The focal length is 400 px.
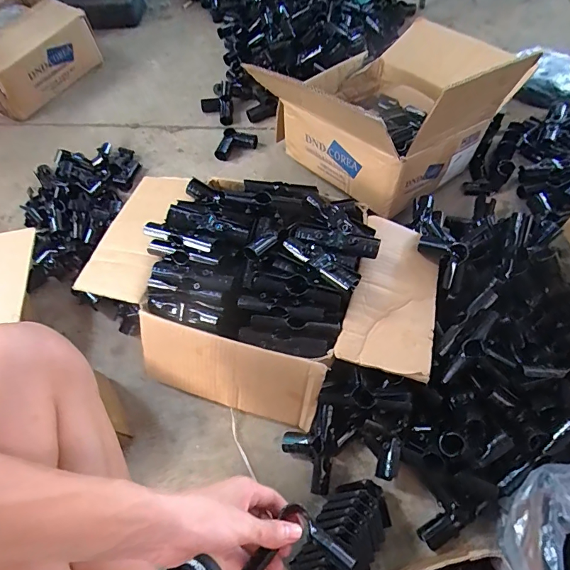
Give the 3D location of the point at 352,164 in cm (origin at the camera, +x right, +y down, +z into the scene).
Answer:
(13.0, -23.0, 77.4)

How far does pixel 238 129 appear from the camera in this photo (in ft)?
3.294

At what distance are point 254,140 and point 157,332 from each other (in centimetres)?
54.9

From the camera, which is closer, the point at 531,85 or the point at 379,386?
the point at 379,386

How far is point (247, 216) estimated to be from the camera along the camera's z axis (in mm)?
679

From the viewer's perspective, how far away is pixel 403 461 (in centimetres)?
57.3

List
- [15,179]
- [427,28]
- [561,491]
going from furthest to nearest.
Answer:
1. [15,179]
2. [427,28]
3. [561,491]

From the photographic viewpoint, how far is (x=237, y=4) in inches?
50.04

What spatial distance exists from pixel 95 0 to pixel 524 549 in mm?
1741

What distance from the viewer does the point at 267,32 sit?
105.0 centimetres

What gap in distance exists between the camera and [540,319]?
615mm

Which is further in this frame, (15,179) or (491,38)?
(491,38)

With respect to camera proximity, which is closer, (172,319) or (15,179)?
(172,319)

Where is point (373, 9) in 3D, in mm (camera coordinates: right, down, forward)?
(257, -794, 1167)

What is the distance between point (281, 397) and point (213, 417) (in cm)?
13.8

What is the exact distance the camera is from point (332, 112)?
2.380ft

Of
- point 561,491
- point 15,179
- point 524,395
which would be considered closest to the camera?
point 561,491

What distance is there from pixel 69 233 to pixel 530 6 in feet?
4.914

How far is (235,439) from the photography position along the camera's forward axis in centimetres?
65.1

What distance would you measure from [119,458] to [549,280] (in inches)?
25.21

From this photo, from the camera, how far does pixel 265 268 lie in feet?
2.046

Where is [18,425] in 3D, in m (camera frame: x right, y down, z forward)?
(-0.243, 0.128, 0.369)

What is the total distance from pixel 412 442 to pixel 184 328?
1.238 feet
